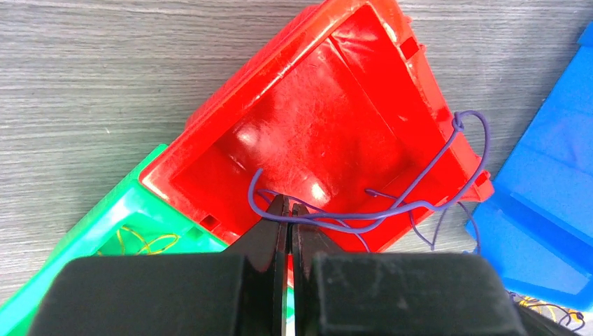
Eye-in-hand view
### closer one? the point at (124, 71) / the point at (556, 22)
the point at (124, 71)

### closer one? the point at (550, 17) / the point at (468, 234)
the point at (550, 17)

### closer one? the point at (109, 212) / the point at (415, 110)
the point at (109, 212)

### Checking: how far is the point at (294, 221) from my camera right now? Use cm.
around 10.7 centimeters

